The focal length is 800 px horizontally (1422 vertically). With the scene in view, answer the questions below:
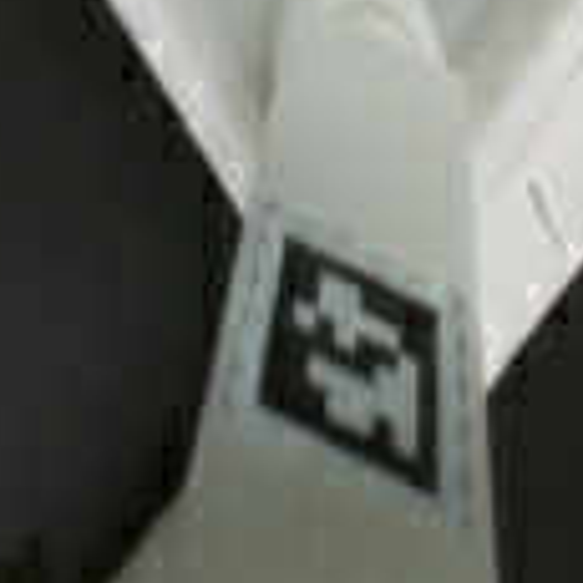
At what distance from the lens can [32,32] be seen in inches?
6.82

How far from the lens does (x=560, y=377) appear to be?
207mm

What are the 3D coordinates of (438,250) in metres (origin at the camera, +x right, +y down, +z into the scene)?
(0.020, -0.003, 0.110)

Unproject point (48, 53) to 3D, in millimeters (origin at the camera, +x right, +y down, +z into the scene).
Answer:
(-53, -29, 175)

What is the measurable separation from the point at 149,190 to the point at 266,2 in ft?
0.120

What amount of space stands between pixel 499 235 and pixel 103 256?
0.294 ft

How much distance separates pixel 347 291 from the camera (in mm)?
101

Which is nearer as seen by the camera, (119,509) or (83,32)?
(83,32)

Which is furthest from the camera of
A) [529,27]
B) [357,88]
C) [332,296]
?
[529,27]

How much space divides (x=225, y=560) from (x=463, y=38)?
0.397 ft

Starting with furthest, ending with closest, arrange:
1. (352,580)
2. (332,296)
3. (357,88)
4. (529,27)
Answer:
(529,27) > (357,88) > (332,296) > (352,580)

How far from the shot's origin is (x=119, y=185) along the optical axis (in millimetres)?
184

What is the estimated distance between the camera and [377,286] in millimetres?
103

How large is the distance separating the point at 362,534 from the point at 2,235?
0.127 metres

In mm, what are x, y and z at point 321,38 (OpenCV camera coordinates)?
(5, -24, 133)

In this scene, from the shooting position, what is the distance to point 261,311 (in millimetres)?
95

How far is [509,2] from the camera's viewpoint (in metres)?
0.173

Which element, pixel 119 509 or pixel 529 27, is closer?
pixel 529 27

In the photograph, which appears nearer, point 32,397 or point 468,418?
point 468,418

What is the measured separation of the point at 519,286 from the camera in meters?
0.168

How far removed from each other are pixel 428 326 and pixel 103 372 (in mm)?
113

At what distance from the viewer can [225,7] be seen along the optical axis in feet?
0.567

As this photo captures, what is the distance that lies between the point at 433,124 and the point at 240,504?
6.1 centimetres
